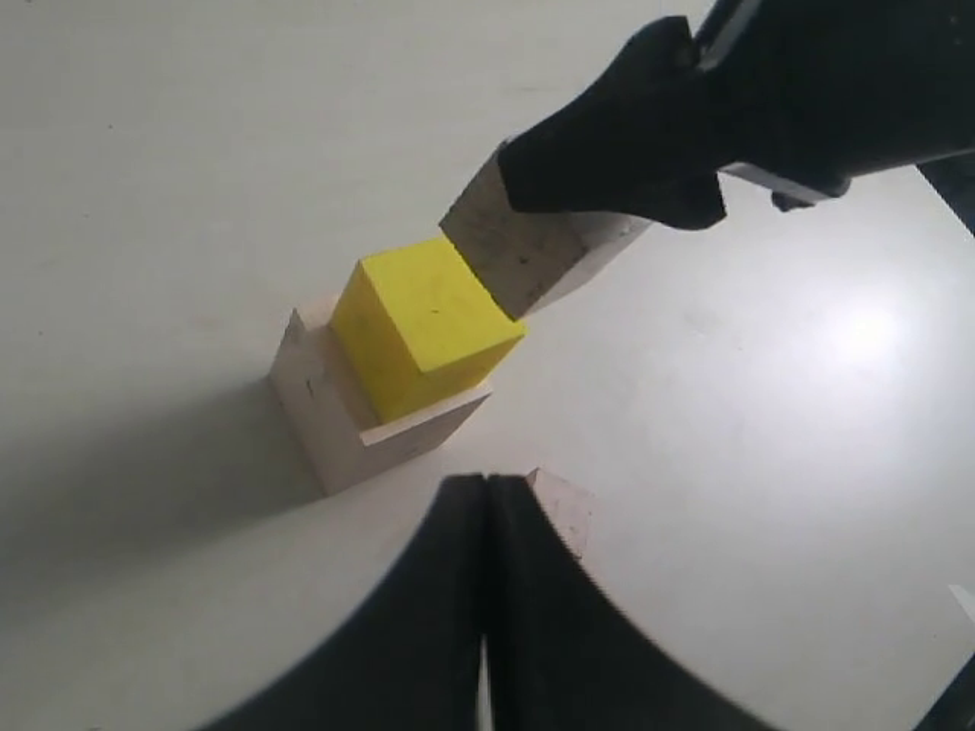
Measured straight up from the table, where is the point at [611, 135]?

29.5 cm

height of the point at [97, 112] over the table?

0.0 cm

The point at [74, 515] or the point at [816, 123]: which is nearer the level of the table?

the point at [74, 515]

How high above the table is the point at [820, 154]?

32.0 cm

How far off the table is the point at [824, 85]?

33.1 cm

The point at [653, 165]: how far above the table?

29.7 cm

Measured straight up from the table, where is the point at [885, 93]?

33.8 cm

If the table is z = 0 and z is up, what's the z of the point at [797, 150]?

31.8 cm

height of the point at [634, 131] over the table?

30.0 cm

